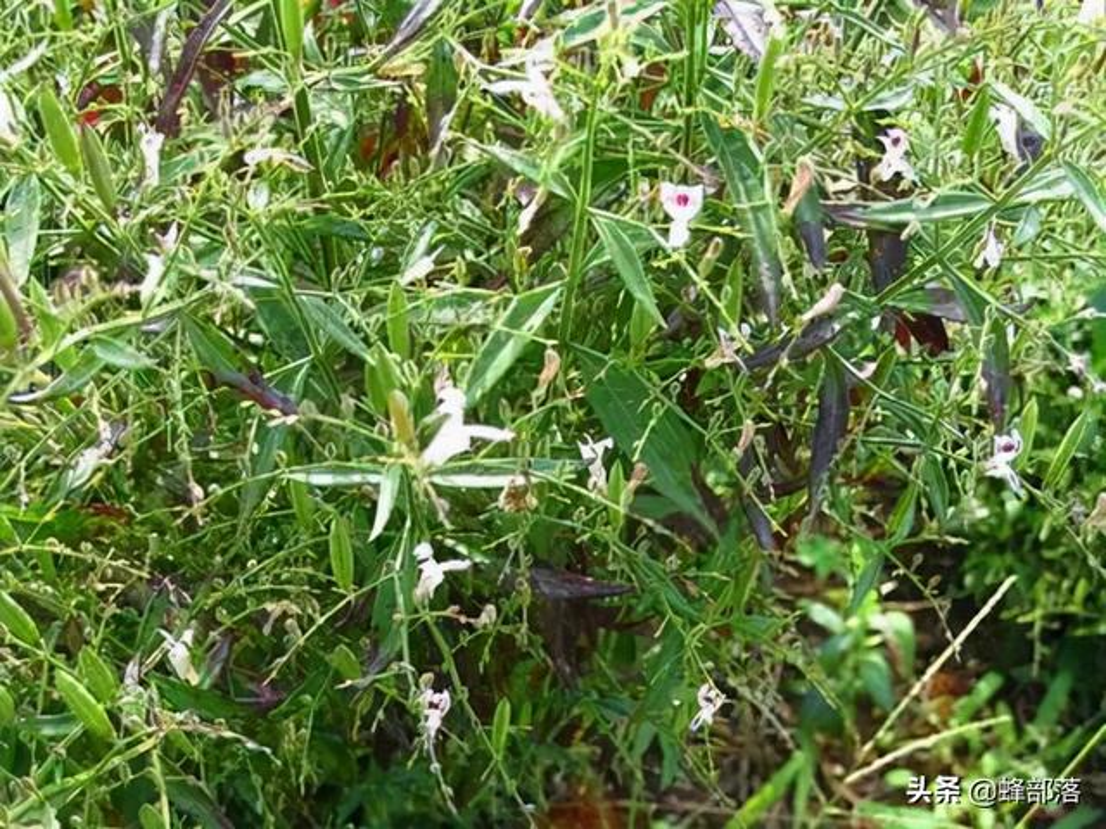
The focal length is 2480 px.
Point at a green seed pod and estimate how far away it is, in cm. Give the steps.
Location: (59, 132)
Opposite edges: (44, 88), (76, 173)
Size in the image = √((76 − 44)² + (173 − 88)²) = 91 px
True size ≈ 1.8 cm
Distance from the camera = focal length × true size ÷ size in the image = 2480 × 1.8 ÷ 91 = 49.1 cm
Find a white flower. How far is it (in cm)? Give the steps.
Location: (457, 429)
Opposite edges: (422, 458), (467, 423)
Size in the image = √((467 − 422)² + (458 − 423)²) = 57 px
True size ≈ 1.1 cm
Distance from the camera = focal length × true size ÷ size in the image = 2480 × 1.1 ÷ 57 = 47.9 cm
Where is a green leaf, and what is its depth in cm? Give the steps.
Location: (752, 208)
Opposite edges: (711, 116), (778, 320)
Size in the image = √((778 − 711)² + (320 − 116)²) = 215 px
True size ≈ 4.6 cm
Distance from the camera = focal length × true size ÷ size in the image = 2480 × 4.6 ÷ 215 = 53.1 cm
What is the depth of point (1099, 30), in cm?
53.7
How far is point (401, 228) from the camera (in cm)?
59.4
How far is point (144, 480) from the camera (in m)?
0.636
